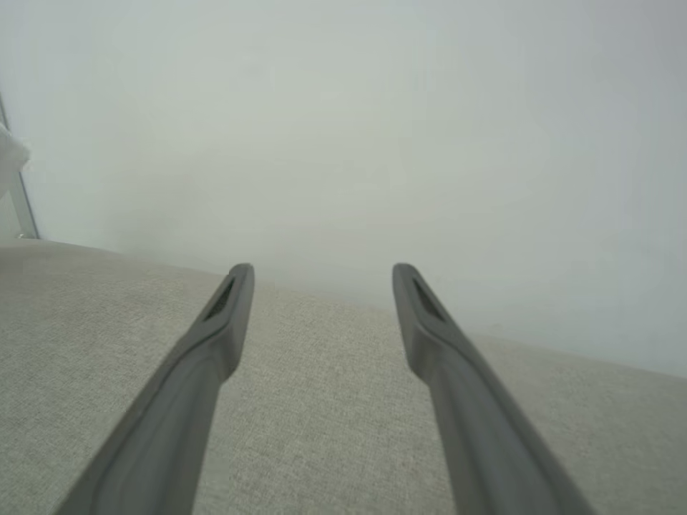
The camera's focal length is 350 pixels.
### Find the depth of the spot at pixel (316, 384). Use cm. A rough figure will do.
About 26 cm

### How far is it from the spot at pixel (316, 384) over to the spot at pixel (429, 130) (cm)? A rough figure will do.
About 37 cm

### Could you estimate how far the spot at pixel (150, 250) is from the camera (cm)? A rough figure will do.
About 72 cm

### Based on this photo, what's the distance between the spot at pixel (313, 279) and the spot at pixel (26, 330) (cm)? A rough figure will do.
About 40 cm

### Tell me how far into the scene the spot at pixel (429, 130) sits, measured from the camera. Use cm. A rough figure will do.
About 48 cm

